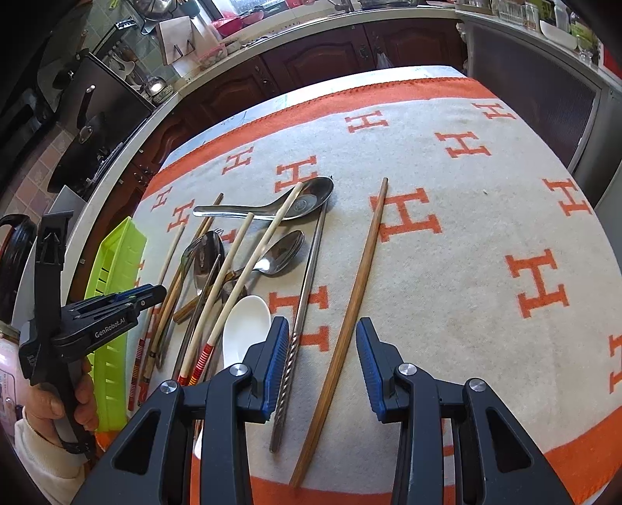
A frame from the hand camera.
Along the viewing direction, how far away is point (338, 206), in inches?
8 in

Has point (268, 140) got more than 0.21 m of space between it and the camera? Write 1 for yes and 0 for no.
1

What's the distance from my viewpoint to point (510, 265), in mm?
125 mm

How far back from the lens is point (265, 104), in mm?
379 mm

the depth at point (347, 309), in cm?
15 cm

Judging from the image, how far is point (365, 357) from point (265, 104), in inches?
19 in

